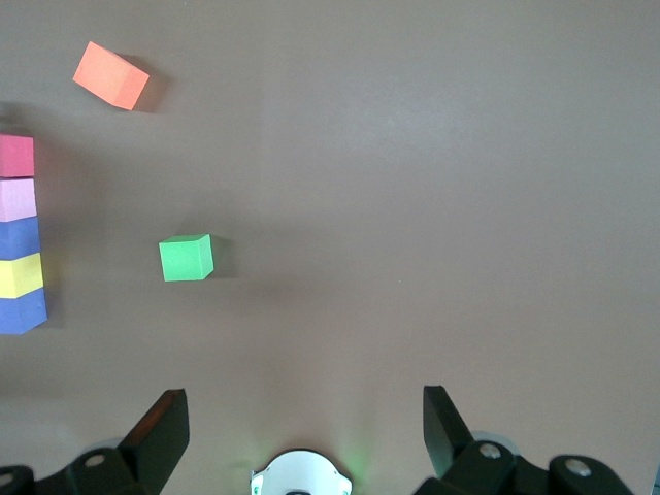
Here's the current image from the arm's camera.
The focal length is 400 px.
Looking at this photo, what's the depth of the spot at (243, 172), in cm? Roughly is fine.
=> Roughly 63 centimetres from the viewpoint.
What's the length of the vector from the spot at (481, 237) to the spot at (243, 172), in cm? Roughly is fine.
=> I'd say 40 centimetres.
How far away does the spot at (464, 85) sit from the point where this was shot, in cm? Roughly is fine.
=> Estimated at 61 centimetres.
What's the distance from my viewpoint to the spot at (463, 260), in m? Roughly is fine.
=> The camera is 0.66 metres from the spot at (463, 260).
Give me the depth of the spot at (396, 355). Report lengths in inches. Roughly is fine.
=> I'd say 28 inches.
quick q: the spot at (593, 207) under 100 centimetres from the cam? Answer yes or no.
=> yes
